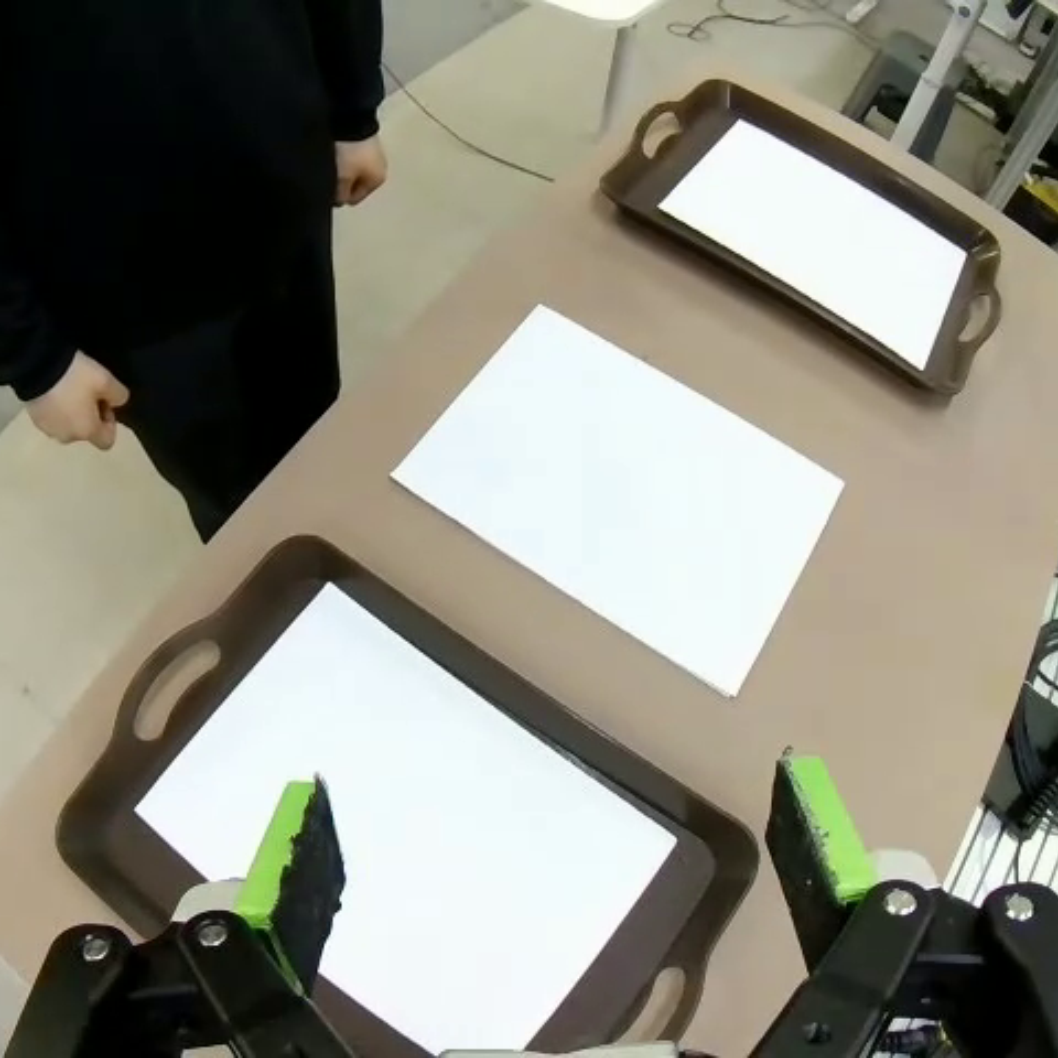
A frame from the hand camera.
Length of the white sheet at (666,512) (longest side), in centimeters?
About 29.9 centimeters, I think.
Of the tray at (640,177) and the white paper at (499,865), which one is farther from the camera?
That's the tray.
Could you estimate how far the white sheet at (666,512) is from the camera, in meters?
Maybe 0.595 meters.
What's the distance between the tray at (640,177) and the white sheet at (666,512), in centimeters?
About 36.7 centimeters.
